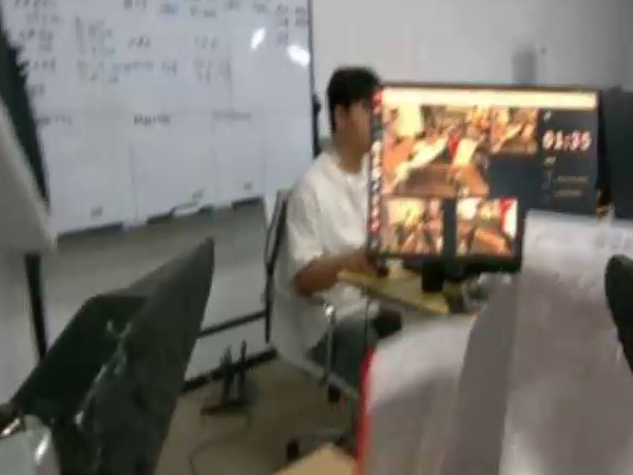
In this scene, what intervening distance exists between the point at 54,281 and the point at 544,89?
248.8 centimetres

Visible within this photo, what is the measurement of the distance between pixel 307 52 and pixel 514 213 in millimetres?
2319

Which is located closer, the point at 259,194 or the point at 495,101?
the point at 495,101

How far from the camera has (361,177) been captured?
2.302m

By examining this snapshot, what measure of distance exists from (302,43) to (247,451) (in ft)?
6.403

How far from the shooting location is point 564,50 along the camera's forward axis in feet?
16.838

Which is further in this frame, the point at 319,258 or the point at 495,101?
the point at 319,258

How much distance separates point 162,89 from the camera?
9.756 ft

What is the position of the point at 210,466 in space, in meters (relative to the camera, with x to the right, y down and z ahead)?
(-0.521, 0.854, 2.593)

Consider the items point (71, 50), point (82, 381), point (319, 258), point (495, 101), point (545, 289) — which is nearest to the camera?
point (82, 381)

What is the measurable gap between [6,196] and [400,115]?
1.071 metres

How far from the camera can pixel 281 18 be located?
3.347 meters

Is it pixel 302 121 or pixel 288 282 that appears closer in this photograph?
pixel 288 282

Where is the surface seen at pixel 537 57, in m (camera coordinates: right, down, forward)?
(2.153, -1.315, 4.897)

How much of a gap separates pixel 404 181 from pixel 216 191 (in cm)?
193.7

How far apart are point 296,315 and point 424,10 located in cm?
261.0

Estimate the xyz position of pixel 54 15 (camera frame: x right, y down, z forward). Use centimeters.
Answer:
(-124.0, -79.1, 263.2)

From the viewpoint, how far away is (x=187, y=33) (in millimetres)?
3026

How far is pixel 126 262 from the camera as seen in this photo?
3036 millimetres

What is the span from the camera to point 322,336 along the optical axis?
6.992ft

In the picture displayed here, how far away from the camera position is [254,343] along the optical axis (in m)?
3.538

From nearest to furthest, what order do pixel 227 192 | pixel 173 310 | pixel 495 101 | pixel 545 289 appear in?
pixel 173 310
pixel 545 289
pixel 495 101
pixel 227 192

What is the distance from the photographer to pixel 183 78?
3.033m
